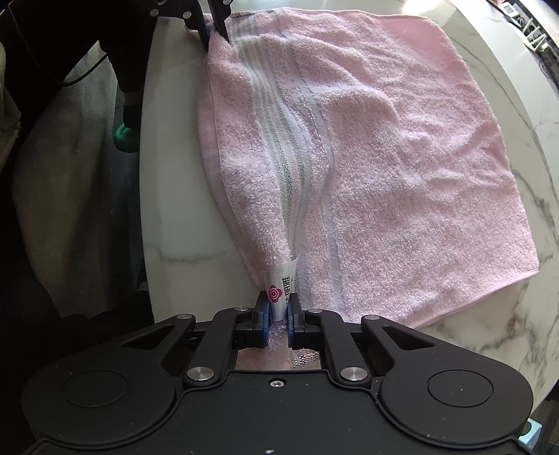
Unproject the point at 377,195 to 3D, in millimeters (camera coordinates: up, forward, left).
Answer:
(36, 197, -80)

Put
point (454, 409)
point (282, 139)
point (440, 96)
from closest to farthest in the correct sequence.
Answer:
point (454, 409)
point (282, 139)
point (440, 96)

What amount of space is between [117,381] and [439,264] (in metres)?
0.237

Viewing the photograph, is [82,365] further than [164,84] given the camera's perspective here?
No

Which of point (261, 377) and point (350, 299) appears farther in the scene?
point (350, 299)

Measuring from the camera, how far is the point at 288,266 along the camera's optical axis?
0.452ft

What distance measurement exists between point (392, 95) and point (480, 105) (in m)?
0.160

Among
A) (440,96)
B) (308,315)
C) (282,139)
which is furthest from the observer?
(440,96)

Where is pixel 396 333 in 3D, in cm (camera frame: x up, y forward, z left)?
(-3.3, 8.0, -4.1)

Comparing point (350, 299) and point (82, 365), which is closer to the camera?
point (82, 365)

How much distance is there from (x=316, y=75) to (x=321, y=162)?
8.7cm

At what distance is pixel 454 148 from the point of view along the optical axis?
8.47 inches

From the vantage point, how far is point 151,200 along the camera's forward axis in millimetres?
186

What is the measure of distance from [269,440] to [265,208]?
0.123m

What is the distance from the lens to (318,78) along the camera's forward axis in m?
0.198

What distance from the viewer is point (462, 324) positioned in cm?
20.0

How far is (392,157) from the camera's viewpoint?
0.201m

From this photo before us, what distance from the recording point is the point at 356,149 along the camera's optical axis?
20.0 centimetres

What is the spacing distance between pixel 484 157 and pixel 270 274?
287 mm

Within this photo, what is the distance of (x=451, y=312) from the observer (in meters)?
0.196

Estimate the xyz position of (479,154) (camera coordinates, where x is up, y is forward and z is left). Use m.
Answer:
(0.099, 0.223, -0.235)

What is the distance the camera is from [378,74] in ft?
0.703

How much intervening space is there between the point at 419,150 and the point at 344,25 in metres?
0.172
